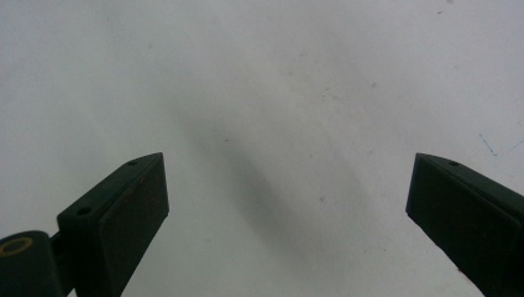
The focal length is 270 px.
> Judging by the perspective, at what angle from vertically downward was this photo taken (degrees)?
3 degrees
